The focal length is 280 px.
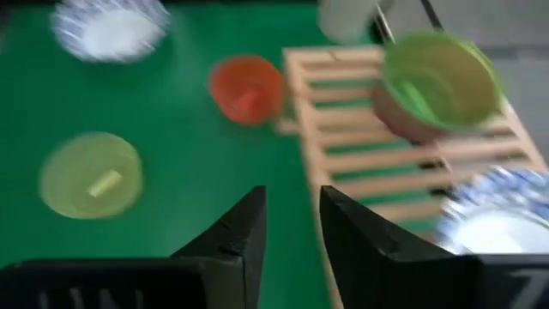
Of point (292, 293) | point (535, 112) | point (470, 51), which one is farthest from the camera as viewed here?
point (535, 112)

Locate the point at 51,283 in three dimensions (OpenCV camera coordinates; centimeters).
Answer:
(-2.7, 1.5, 3.4)

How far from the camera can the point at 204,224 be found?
411 mm

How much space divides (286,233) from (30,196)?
1.242 feet

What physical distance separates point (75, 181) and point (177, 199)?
0.144 meters

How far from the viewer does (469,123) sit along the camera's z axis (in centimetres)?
26.4

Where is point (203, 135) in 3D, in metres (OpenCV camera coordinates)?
(-0.117, -0.037, 0.469)

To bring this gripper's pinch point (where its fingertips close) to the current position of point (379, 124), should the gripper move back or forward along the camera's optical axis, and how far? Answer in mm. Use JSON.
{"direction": "forward", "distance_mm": 184}

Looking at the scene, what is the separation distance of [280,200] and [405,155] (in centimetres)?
20.8

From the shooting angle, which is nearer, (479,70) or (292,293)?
(479,70)

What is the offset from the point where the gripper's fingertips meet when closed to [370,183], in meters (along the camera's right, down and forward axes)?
(0.082, 0.006, 0.160)

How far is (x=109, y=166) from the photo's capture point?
41.8 cm

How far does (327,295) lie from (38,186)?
451 millimetres

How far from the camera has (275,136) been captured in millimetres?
481

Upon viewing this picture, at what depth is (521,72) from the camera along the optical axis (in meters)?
1.602

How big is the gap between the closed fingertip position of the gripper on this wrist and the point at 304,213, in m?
0.332

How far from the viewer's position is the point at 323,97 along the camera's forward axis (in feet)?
0.998

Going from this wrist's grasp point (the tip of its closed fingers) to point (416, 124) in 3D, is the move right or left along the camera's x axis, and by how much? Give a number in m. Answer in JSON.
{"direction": "right", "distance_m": 0.123}

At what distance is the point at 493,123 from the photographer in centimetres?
31.0

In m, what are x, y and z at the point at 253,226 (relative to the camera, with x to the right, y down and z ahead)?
(-0.005, 0.018, 0.072)

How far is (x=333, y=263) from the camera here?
93 mm

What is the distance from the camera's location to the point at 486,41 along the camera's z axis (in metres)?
1.671

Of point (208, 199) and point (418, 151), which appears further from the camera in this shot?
point (208, 199)

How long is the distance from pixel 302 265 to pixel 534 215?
269 millimetres

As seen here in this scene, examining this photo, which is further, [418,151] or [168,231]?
[168,231]

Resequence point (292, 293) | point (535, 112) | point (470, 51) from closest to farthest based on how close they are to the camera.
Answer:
1. point (470, 51)
2. point (292, 293)
3. point (535, 112)

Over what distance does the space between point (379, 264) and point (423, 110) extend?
28.8 centimetres
